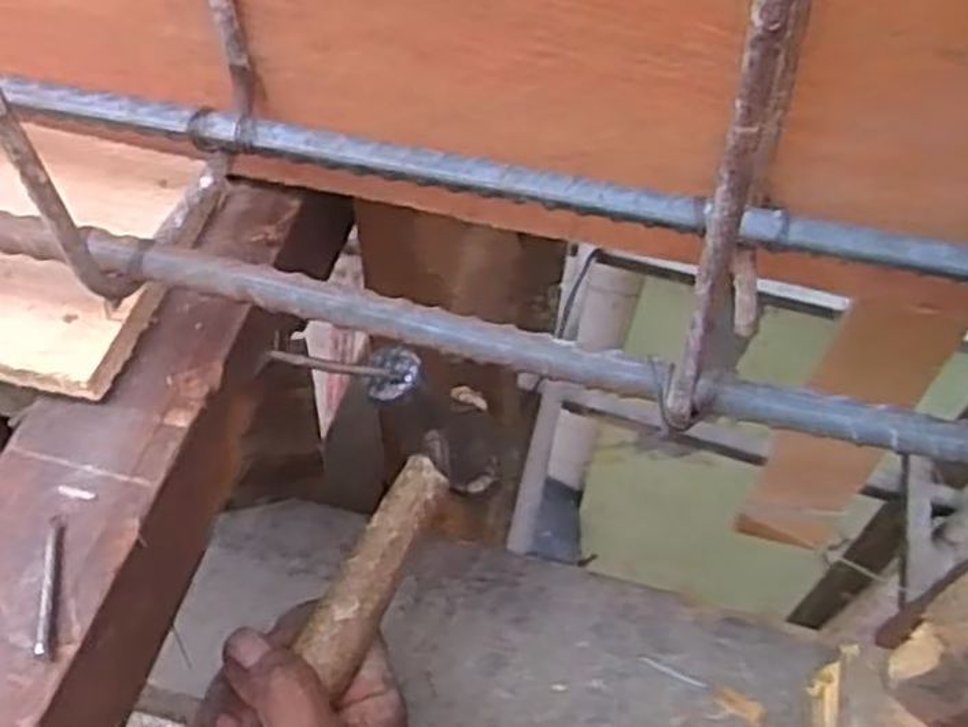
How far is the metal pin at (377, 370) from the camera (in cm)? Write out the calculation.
Opposite edges: (270, 359), (415, 352)
Physical size ≈ 5.5 cm
Size in pixels = √((415 − 270)² + (359 − 352)²) = 145 px
Focal length ≈ 980 px
Depth = focal length × physical size ÷ size in pixels = 980 × 5.5 ÷ 145 = 37.2 cm
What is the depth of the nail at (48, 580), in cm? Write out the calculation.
Opposite edges: (58, 517), (42, 660)
Physical size ≈ 4.0 cm
Size in pixels = √((58 − 42)² + (660 − 517)²) = 144 px
Depth = focal length × physical size ÷ size in pixels = 980 × 4.0 ÷ 144 = 27.2 cm
